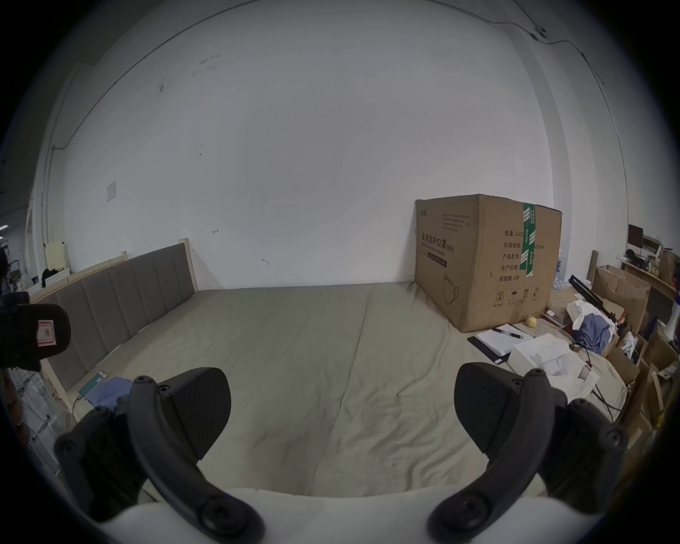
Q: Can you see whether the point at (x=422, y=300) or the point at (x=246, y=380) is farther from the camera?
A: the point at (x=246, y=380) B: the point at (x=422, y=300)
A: B
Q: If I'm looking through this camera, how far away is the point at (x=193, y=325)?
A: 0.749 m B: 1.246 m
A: A
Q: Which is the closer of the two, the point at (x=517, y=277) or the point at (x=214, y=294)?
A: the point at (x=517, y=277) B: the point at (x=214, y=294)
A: A
